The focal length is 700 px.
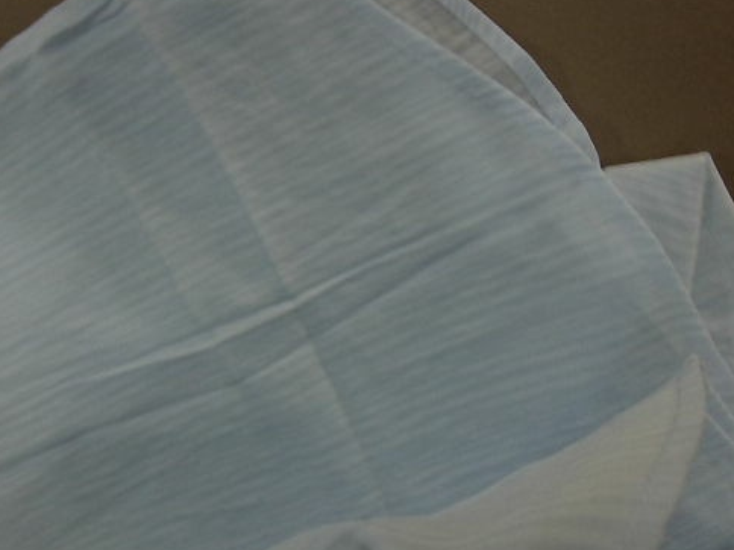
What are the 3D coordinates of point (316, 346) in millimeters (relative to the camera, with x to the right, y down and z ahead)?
(-22, 30, 300)

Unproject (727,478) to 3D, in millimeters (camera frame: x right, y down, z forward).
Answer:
(143, 81, 290)

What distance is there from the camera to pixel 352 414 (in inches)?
11.97

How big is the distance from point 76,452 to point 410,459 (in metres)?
0.15

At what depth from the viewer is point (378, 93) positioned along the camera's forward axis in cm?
27.7

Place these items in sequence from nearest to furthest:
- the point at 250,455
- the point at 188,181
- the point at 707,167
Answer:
the point at 707,167 < the point at 188,181 < the point at 250,455

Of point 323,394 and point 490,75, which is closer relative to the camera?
point 490,75

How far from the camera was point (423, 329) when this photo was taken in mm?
294

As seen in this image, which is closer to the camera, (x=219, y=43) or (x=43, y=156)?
(x=219, y=43)

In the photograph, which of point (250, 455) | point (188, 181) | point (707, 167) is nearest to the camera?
point (707, 167)

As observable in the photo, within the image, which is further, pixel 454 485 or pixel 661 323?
pixel 454 485

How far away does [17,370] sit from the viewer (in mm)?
322

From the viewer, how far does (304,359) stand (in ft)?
0.99

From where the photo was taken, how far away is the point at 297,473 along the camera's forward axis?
31.2cm

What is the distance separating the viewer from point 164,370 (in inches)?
12.28

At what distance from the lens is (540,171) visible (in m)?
0.27

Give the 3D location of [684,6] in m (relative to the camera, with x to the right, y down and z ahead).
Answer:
(0.117, -0.099, 0.259)

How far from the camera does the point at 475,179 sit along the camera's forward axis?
279mm

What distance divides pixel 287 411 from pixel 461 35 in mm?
172

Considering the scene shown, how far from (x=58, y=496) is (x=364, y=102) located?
9.14 inches

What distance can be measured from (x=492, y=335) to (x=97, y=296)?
17.3 cm

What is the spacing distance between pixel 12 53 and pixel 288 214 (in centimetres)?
13.9

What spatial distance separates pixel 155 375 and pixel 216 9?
160mm
